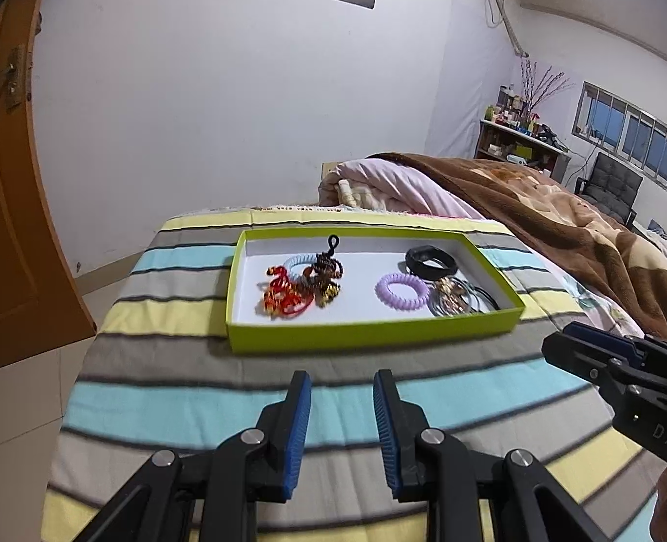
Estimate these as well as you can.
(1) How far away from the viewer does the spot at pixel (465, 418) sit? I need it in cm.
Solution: 18.9 cm
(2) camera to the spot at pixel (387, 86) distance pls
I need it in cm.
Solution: 138.3 cm
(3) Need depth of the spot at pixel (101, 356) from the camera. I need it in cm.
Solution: 19.5 cm
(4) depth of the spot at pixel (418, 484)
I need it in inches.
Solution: 2.4 in
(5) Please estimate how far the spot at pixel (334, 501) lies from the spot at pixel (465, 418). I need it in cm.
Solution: 11.5 cm
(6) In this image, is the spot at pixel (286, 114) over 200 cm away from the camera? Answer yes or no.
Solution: no
